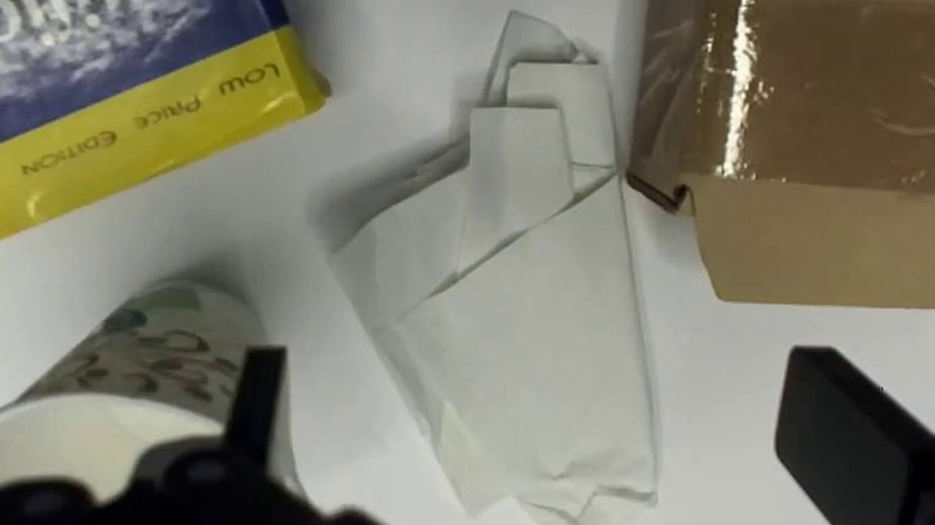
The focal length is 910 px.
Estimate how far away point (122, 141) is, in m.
0.249
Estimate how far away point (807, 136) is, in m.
0.259
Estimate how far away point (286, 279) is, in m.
0.313
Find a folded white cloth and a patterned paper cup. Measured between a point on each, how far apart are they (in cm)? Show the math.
Folded white cloth: pixel (538, 325), depth ~ 32.0 cm
Patterned paper cup: pixel (105, 424), depth ~ 20.1 cm
Offset across the image ~ 12.0 cm
Depth offset = 32.0 - 20.1 = 11.9 cm
Distance = sqrt(offset across the image**2 + depth offset**2) = sqrt(12.0**2 + 11.9**2) = 16.9 cm
